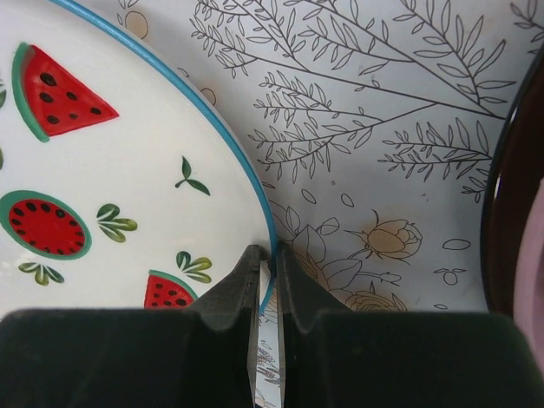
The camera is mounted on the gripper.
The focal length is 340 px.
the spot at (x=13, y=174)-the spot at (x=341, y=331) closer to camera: The spot at (x=341, y=331).
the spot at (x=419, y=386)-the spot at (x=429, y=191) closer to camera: The spot at (x=419, y=386).
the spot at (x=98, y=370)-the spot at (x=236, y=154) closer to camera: The spot at (x=98, y=370).
